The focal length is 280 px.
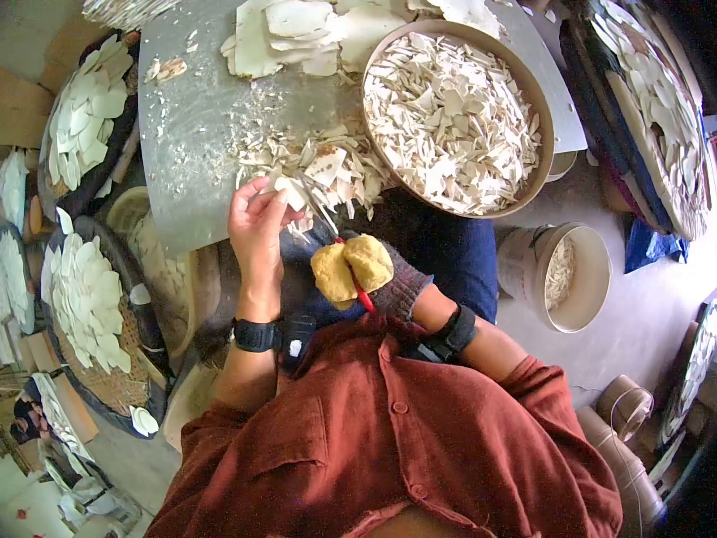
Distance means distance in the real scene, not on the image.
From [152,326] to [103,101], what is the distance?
30.93 inches

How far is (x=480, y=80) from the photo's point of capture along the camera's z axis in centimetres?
30.9

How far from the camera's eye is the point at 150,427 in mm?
680

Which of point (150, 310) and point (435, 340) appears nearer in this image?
point (435, 340)

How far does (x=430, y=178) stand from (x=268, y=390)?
1.091 feet

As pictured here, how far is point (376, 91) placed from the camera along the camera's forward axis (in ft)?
1.07

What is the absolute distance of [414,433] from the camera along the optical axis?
19.1cm

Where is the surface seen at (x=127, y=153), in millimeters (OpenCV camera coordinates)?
(-757, -394, 625)

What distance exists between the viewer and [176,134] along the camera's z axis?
1.141 ft

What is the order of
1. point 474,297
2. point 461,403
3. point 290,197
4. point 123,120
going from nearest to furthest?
1. point 461,403
2. point 290,197
3. point 474,297
4. point 123,120

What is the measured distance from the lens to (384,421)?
8.15 inches

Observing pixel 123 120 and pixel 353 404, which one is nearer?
pixel 353 404

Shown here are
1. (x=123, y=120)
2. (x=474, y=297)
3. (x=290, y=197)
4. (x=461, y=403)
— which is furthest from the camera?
(x=123, y=120)

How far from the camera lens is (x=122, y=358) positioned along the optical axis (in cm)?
65.3

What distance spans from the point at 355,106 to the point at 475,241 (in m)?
0.27

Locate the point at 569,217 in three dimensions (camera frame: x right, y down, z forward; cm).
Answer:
(80.9, -18.3, 80.7)

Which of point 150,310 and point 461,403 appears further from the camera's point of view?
point 150,310

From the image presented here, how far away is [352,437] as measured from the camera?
197 mm

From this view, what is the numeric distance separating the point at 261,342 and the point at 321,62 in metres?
0.39

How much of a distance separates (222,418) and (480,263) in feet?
1.32

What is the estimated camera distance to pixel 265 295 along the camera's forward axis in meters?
0.29

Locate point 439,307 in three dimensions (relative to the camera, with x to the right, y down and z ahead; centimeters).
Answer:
(9.0, 4.2, 29.5)

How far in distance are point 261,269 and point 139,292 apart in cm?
66.6
